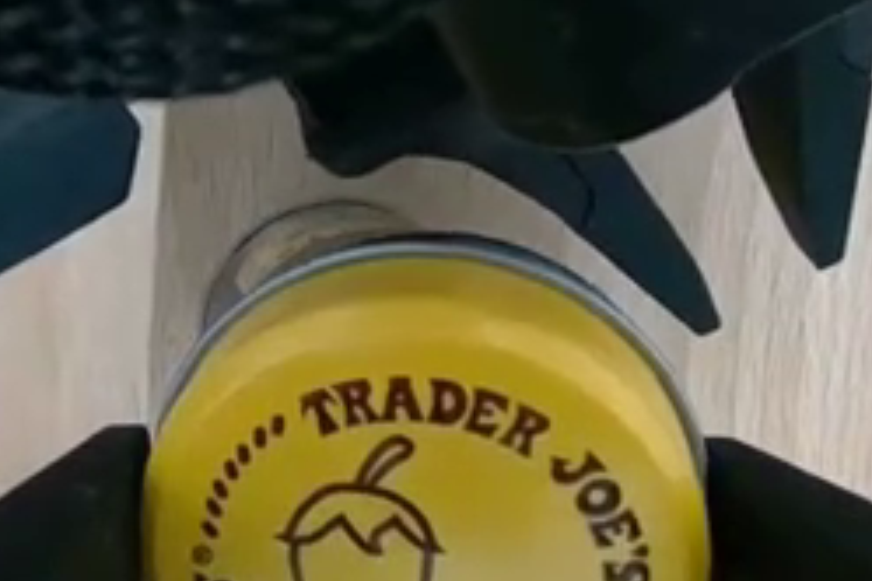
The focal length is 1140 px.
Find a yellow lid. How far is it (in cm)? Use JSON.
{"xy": [432, 526], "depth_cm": 9.3}
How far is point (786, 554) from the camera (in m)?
0.086
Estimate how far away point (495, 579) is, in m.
0.094
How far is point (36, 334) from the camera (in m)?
0.351
